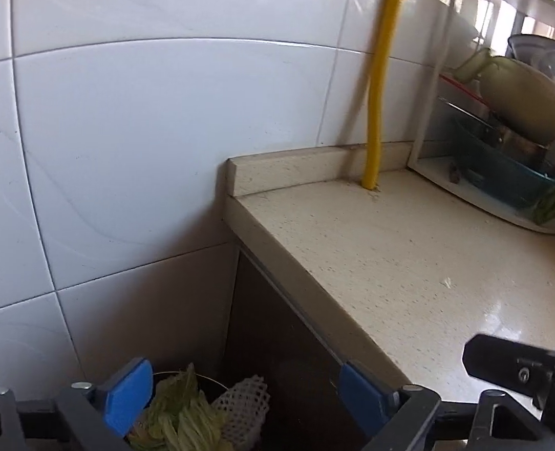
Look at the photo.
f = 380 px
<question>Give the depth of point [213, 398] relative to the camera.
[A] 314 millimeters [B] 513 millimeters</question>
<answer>B</answer>
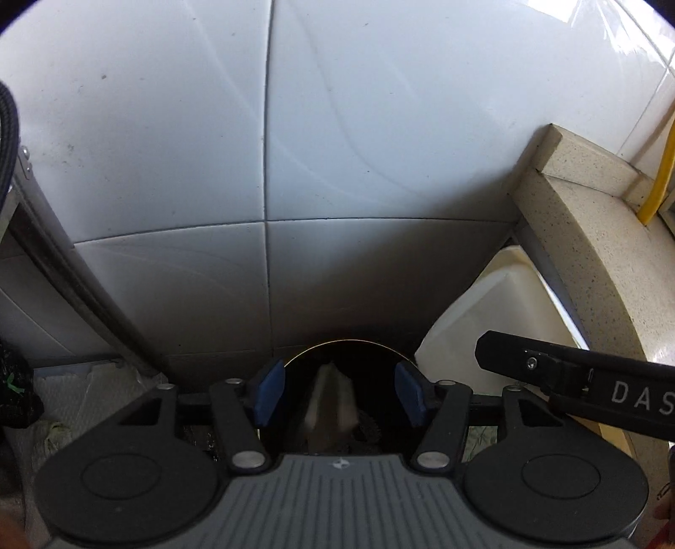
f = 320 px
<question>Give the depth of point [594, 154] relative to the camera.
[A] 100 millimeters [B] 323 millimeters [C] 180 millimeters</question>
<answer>C</answer>
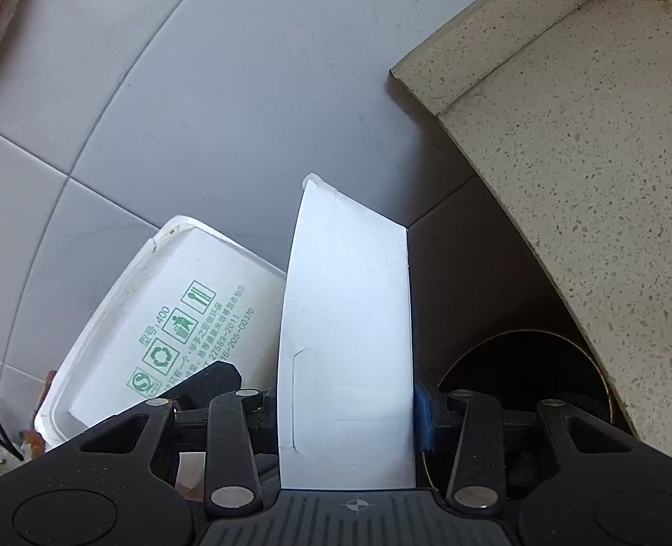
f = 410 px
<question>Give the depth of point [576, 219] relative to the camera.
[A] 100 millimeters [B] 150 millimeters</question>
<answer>B</answer>
